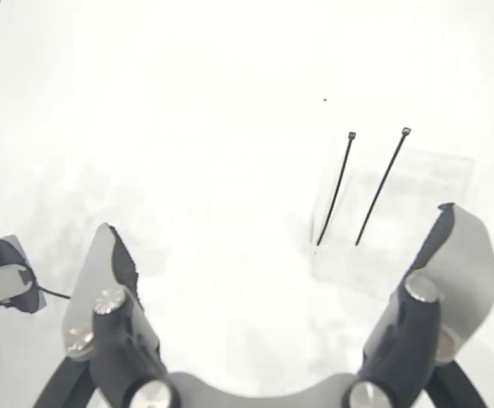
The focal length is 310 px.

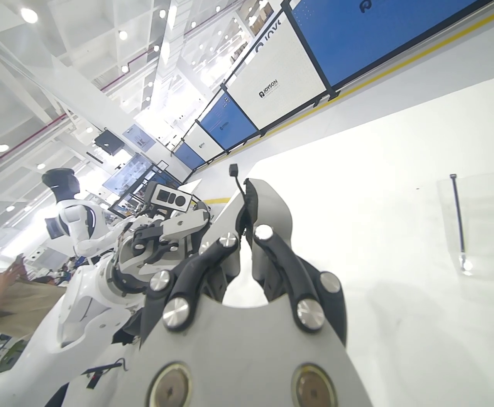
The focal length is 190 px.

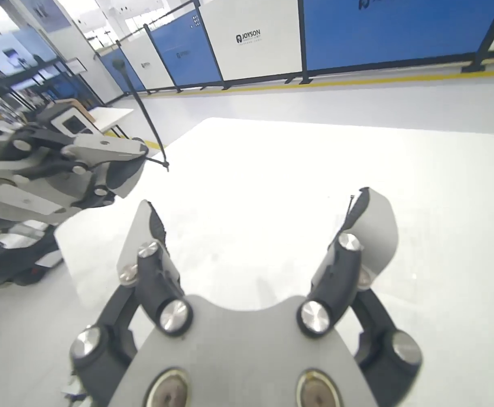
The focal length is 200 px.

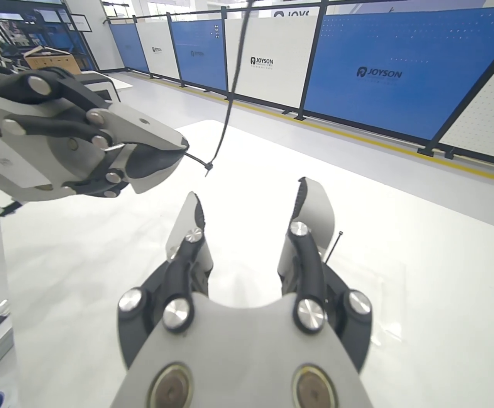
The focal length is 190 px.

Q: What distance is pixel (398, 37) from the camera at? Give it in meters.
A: about 1.509 metres
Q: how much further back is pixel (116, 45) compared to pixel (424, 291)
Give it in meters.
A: about 3.591 metres
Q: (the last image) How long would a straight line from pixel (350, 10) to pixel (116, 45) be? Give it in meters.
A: about 4.797 metres
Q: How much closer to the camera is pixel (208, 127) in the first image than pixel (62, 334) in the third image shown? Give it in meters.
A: 0.828 metres
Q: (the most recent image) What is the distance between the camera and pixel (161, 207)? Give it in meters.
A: about 0.330 metres
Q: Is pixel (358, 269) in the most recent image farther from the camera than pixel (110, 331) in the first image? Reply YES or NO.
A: YES
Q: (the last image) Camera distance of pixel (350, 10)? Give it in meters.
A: about 1.607 metres
